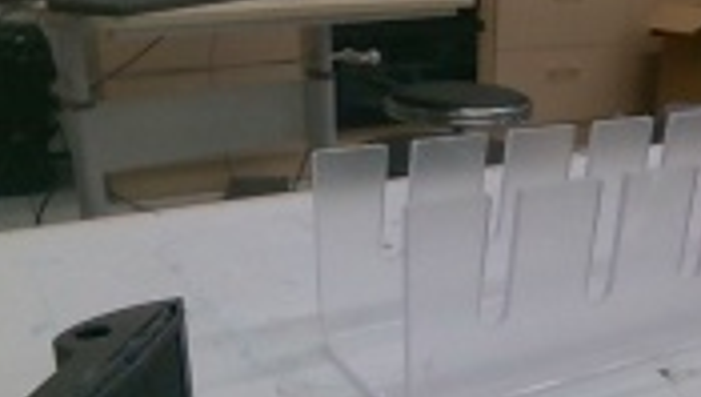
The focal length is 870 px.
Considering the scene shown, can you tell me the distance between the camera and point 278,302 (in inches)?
13.47

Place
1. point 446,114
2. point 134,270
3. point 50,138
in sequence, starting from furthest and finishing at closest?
point 50,138, point 446,114, point 134,270

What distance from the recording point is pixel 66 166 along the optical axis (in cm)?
268.4

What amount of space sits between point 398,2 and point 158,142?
0.631 meters

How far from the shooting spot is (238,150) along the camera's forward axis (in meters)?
2.125

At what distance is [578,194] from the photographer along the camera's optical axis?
9.89 inches

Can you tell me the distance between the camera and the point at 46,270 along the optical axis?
0.380 m

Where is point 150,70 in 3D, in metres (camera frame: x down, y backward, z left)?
(-0.335, -2.470, 0.527)

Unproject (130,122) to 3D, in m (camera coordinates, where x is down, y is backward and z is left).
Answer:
(-0.155, -1.951, 0.461)

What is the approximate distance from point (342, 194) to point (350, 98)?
229.2 cm

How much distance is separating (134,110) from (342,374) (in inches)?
68.60

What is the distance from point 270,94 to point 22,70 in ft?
2.703

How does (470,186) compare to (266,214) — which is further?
(266,214)

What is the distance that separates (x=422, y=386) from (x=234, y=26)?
1.362 meters

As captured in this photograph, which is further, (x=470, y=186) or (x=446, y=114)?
(x=446, y=114)

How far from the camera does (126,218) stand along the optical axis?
0.447m

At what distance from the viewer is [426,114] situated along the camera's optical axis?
71.74 inches

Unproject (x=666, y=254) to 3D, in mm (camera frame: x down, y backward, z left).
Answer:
(18, -273, -103)

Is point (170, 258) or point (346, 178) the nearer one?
point (346, 178)

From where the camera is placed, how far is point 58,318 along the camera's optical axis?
33.2 centimetres

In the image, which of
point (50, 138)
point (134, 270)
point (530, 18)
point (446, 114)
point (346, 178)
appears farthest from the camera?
point (530, 18)

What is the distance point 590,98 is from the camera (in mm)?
3202

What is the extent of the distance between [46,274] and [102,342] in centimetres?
30.6
